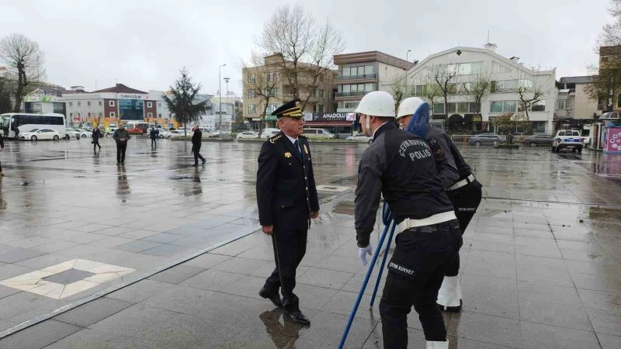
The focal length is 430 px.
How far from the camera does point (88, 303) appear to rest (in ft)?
12.9

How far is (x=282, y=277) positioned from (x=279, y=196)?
0.67 meters

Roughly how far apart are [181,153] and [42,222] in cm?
1945

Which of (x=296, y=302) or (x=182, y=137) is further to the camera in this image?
(x=182, y=137)

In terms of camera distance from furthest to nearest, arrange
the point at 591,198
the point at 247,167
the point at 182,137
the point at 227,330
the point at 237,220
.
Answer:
the point at 182,137, the point at 247,167, the point at 591,198, the point at 237,220, the point at 227,330

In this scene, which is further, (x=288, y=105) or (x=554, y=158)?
(x=554, y=158)

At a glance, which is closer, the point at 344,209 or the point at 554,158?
the point at 344,209

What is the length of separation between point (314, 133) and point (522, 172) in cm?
3919

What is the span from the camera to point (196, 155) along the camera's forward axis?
17.9 meters

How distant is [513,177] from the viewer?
47.2ft

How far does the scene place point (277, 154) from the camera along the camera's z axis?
11.7 ft

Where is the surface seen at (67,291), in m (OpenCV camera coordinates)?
(-2.36, 1.15, 4.23)

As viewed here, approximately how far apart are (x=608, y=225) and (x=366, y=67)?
6441 centimetres

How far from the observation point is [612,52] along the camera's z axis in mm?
25891

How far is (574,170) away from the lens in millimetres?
17438

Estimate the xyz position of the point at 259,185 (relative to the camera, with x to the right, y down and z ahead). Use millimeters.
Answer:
(-414, 92, 3541)

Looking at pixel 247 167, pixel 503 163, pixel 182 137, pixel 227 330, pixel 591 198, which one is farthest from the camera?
pixel 182 137

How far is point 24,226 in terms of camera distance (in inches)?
271

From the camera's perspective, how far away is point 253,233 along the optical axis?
650 cm

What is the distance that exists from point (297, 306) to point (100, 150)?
95.1 feet

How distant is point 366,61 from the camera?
225 ft

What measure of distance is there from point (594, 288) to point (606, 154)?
2897cm

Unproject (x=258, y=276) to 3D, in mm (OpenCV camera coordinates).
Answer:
(-566, 1102, 4691)
